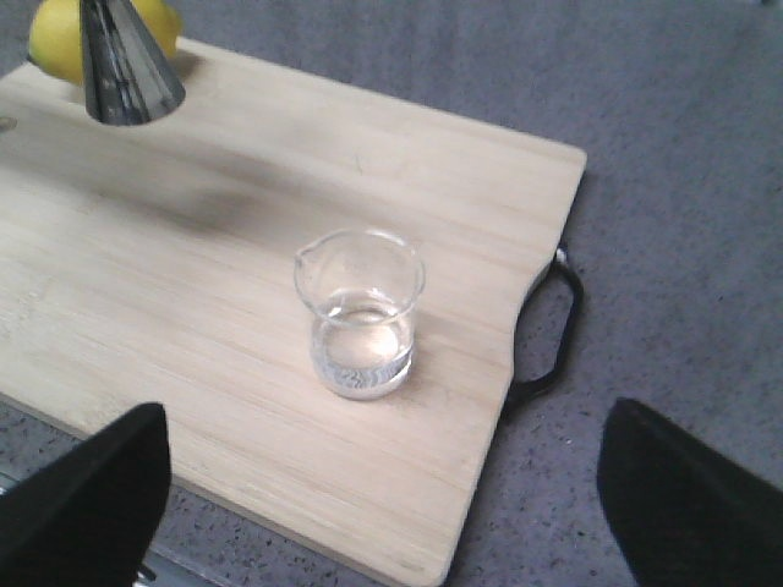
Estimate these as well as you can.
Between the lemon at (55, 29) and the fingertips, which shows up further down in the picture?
the fingertips

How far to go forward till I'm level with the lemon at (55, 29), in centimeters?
28.8

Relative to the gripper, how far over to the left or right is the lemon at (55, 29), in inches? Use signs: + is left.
7.7

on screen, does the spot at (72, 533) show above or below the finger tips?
below

